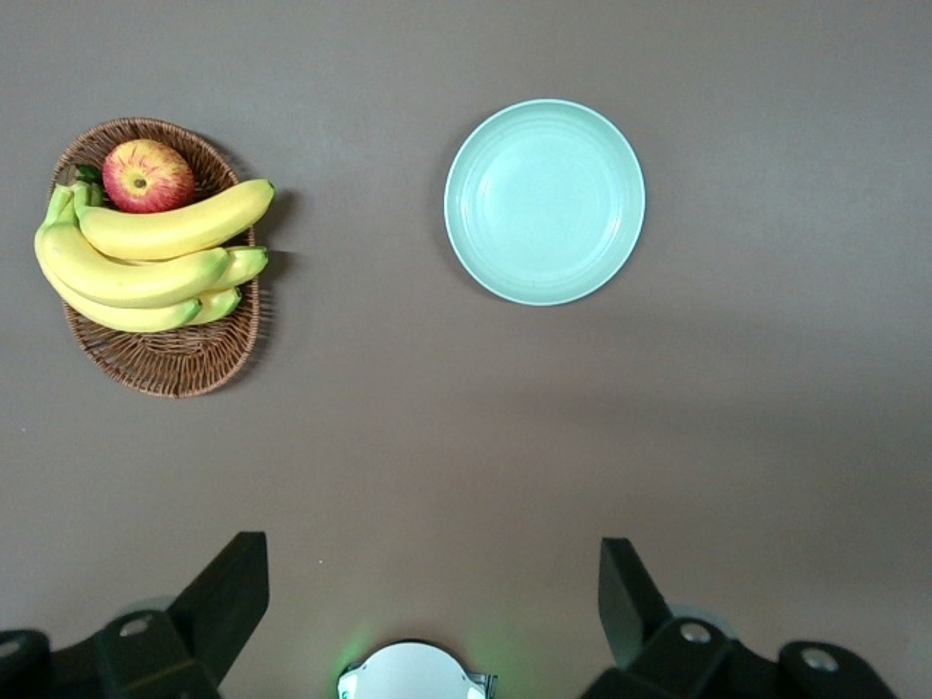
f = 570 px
(1) Is the breadth of the mint-green plate at 546,201 smaller than 9 centimeters? Return JSON.
Solution: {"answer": false}
(2) Looking at this photo, what's the depth of the brown wicker basket at 162,366 in cm? Return JSON.
Solution: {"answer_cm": 60.8}
